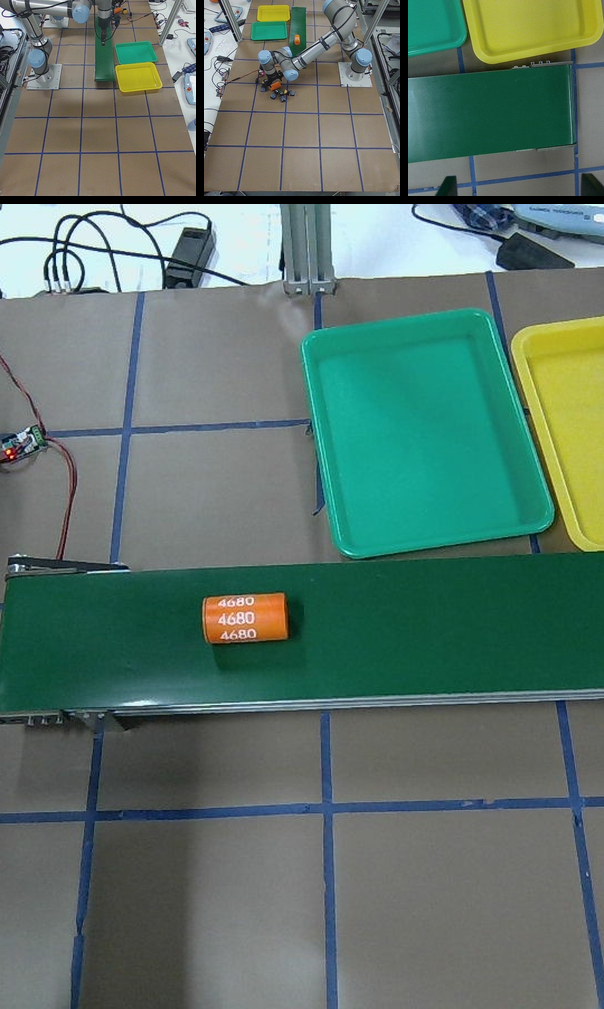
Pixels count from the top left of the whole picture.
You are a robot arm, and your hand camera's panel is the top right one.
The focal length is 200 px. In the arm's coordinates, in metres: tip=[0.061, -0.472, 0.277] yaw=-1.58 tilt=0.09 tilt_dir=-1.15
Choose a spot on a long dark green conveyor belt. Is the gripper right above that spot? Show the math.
Long dark green conveyor belt: pixel (467, 118)
Going straight down, the gripper lands at: (499, 129)
Offset right in the image ≈ -0.058 m
Offset up in the image ≈ 0.022 m
Image right, in the arm's axes = (cos(yaw), sin(yaw)) = (cos(-1.58), sin(-1.58)) = (-0.009, -1.000)
Image up, in the arm's axes = (-sin(yaw), cos(yaw)) = (1.000, -0.009)
Move = offset right × image right + offset up × image up = -0.058 × (-0.009, -1.000) + 0.022 × (1.000, -0.009) = (0.023, 0.058) m
New position = tip + move = (0.061, -0.472) + (0.023, 0.058) = (0.084, -0.414) m
Length of the move = √(0.023² + 0.058²) = 0.062 m
Lined up (within 0.02 m)? 0.062 ≥ 0.02, so no
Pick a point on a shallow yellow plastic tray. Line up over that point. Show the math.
Shallow yellow plastic tray: pixel (532, 22)
Going straight down, the gripper lands at: (499, 129)
Offset right in the image ≈ 0.076 m
Offset up in the image ≈ 0.208 m
Image right, in the arm's axes = (cos(yaw), sin(yaw)) = (cos(-1.58), sin(-1.58)) = (-0.009, -1.000)
Image up, in the arm's axes = (-sin(yaw), cos(yaw)) = (1.000, -0.009)
Move = offset right × image right + offset up × image up = 0.076 × (-0.009, -1.000) + 0.208 × (1.000, -0.009) = (0.207, -0.078) m
New position = tip + move = (0.061, -0.472) + (0.207, -0.078) = (0.268, -0.550) m
Length of the move = √(0.207² + (-0.078)²) = 0.221 m
Lined up before moving (within 0.02 m)? 0.221 ≥ 0.02, so no
